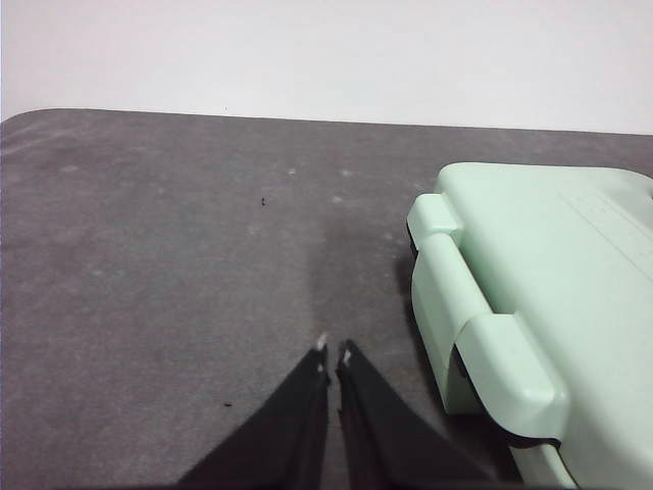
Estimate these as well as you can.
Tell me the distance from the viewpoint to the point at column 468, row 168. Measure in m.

0.332

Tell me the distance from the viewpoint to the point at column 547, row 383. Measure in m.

0.175

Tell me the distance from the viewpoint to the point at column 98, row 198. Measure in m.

0.434

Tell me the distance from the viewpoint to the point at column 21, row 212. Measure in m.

0.401

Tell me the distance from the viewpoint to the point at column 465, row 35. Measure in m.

0.649

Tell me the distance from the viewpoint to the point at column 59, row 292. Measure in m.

0.316

